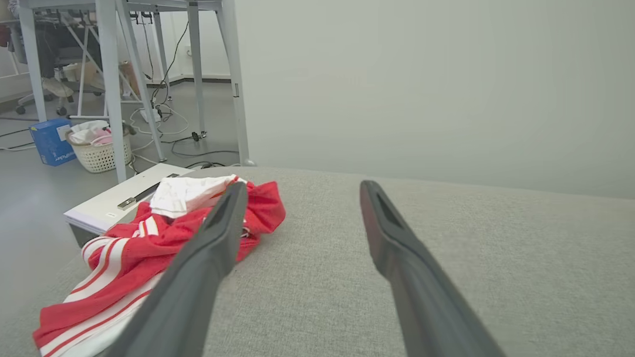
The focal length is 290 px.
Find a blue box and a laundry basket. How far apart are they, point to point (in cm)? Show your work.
Blue box: pixel (47, 131), depth ≈ 131.7 cm
Laundry basket: pixel (94, 155), depth ≈ 124.9 cm
Gap across the image ≈ 30.3 cm
Depth gap = 131.7 - 124.9 = 6.8 cm
Distance = √(gap across the image² + depth gap²) = √(30.3² + 6.8²) = 31.1 cm
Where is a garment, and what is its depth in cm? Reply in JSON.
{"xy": [128, 256], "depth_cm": 23.6}
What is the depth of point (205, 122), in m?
1.934
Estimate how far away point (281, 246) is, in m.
0.319
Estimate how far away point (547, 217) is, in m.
0.355
